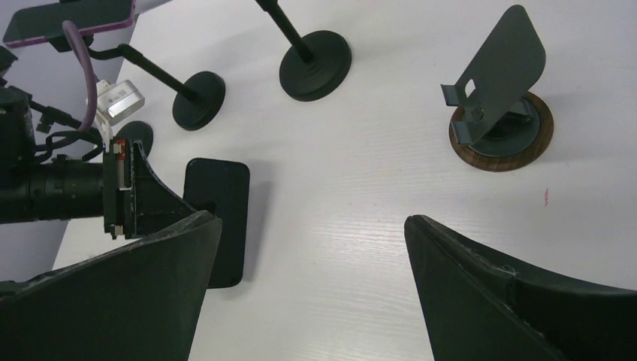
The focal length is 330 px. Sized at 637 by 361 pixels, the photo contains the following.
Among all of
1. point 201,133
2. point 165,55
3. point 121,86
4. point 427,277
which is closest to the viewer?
point 427,277

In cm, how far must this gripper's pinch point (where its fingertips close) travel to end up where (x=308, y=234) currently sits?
25.1

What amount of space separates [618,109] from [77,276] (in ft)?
1.327

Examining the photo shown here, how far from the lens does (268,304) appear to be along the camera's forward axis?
39.0cm

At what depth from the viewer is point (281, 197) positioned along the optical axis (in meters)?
0.431

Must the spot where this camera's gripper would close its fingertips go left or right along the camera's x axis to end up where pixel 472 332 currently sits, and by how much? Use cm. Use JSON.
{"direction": "right", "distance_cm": 4.5}

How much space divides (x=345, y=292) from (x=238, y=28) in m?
0.499

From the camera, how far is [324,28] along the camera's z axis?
493 millimetres

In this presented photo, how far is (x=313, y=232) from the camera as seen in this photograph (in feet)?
1.287

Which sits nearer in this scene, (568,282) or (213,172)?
(568,282)

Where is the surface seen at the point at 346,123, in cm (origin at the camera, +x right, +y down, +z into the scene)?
(4.0, -7.2, 42.0)

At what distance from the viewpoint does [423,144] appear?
36.5 centimetres

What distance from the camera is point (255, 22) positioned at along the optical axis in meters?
0.576

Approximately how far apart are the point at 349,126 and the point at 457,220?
0.571 ft

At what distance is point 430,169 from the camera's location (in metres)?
0.353

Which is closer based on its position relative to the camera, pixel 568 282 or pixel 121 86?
pixel 568 282

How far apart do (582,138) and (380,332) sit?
26.6cm

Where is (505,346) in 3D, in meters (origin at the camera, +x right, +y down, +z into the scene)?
(0.043, 0.038, 0.073)

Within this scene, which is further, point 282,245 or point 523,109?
point 282,245

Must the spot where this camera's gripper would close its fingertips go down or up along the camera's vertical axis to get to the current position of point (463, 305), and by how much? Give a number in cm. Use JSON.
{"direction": "down", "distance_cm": 1.8}

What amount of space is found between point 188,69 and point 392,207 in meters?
0.495

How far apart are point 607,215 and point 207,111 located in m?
0.524

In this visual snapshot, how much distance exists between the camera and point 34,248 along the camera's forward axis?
0.646m

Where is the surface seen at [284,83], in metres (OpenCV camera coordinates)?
(-0.046, -0.140, 0.473)

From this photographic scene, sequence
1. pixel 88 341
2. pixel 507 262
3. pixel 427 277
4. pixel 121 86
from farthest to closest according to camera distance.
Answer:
pixel 121 86
pixel 427 277
pixel 507 262
pixel 88 341

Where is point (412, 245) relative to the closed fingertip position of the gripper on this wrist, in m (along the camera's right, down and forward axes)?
(0.044, 0.011, -0.009)

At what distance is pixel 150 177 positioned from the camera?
335mm
